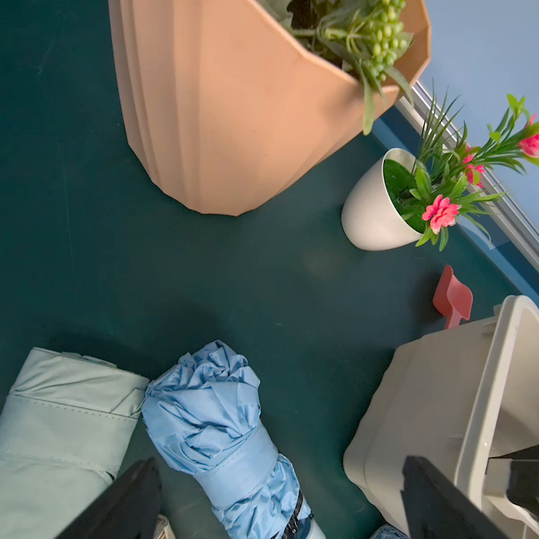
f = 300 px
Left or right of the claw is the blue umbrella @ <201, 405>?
Hmm, left.
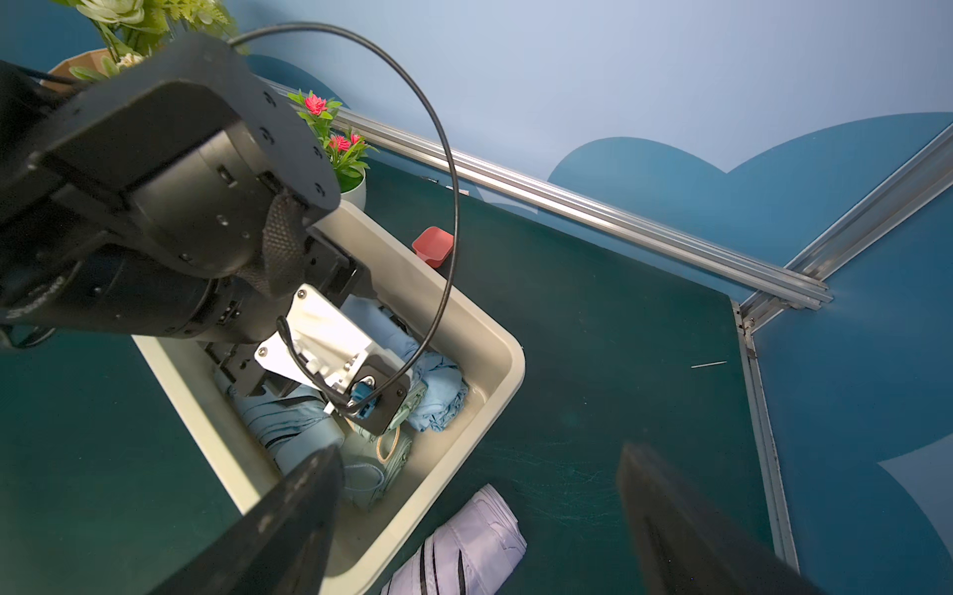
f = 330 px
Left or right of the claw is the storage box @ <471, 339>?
Hmm, left.
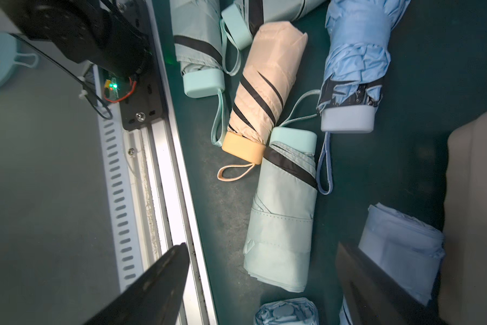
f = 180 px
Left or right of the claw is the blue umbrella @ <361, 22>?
Hmm, right.
